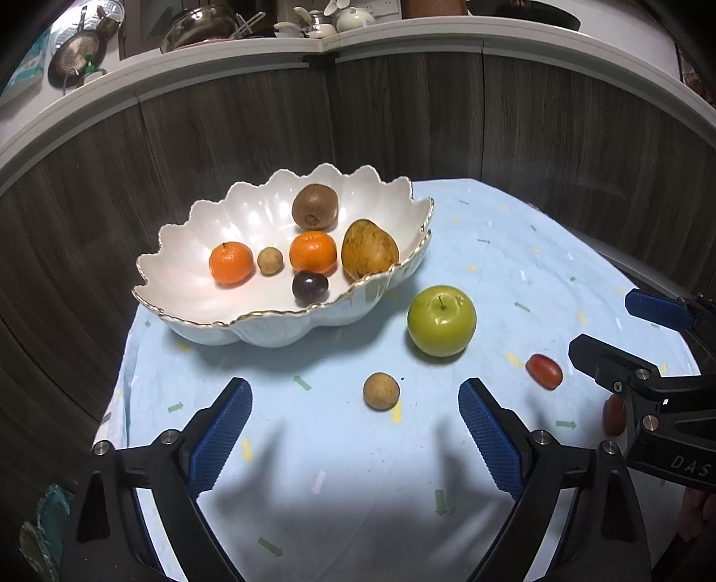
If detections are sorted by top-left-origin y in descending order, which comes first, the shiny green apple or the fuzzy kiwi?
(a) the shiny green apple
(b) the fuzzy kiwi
(a)
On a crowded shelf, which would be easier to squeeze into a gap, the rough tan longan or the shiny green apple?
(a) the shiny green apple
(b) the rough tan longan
(b)
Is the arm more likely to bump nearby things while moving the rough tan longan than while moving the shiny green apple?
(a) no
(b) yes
(a)
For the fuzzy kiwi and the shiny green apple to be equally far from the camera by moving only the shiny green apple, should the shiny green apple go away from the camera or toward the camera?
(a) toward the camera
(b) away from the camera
(b)
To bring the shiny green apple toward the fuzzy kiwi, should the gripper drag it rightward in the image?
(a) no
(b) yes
(a)
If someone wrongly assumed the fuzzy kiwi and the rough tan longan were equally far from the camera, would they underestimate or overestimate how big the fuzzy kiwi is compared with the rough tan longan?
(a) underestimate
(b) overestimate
(a)
